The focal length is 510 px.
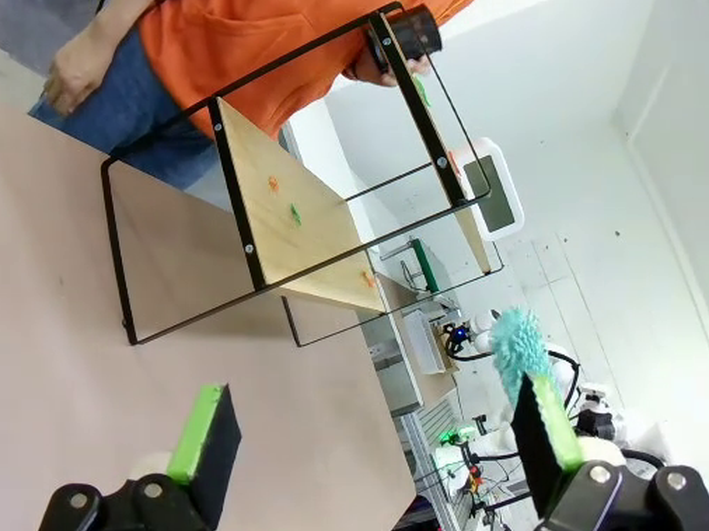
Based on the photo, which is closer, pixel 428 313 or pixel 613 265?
pixel 428 313

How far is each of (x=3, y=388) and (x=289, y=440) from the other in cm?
43.8

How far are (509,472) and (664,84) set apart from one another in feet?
7.91

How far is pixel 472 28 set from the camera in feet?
6.55

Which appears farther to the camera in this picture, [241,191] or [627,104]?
[627,104]

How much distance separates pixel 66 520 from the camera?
0.247 feet

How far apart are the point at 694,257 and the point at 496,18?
2187 millimetres

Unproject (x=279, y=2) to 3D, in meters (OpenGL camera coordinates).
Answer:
(-0.094, 0.327, -0.566)

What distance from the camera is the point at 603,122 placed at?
3.22m

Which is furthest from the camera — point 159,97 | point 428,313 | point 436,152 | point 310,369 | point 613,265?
point 613,265

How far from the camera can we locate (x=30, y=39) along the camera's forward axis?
1.23 meters

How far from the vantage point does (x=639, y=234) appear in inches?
126.51

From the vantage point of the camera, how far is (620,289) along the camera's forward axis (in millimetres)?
3227

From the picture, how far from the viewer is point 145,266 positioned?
52.1 cm

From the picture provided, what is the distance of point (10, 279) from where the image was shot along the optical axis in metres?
0.34

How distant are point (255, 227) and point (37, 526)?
0.983 feet

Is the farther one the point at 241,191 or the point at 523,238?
the point at 523,238

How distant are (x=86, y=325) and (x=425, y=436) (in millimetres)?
1781

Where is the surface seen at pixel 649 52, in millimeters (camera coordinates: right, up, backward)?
(1636, 1169, -2295)

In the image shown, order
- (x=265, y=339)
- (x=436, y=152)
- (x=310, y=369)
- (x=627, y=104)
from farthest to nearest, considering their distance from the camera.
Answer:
1. (x=627, y=104)
2. (x=310, y=369)
3. (x=265, y=339)
4. (x=436, y=152)

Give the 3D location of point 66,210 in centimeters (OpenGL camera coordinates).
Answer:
(-27.4, 5.0, -42.6)

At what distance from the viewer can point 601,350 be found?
3223 mm

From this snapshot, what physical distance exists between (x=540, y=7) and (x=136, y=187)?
203.5 cm
